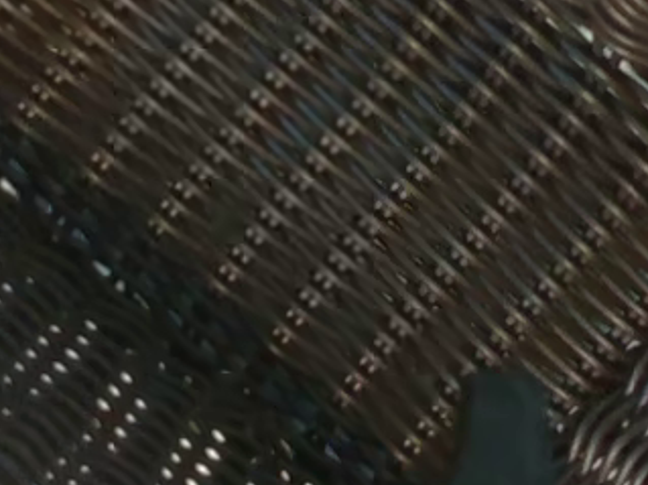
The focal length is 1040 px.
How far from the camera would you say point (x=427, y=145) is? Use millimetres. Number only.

271

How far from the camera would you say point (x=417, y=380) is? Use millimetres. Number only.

279

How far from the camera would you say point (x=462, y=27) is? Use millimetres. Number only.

266

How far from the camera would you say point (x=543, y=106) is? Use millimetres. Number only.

267

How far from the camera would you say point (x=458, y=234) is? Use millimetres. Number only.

274

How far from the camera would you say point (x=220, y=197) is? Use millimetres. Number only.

279

